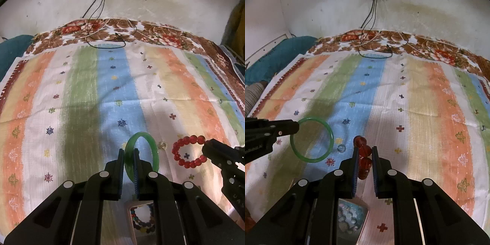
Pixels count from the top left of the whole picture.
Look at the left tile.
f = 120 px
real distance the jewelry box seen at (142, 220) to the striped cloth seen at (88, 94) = 0.35 m
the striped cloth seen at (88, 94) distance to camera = 0.32 m
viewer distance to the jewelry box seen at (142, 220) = 0.17 m
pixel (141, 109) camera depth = 0.31 m
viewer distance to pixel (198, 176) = 0.22 m
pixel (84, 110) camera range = 0.29 m
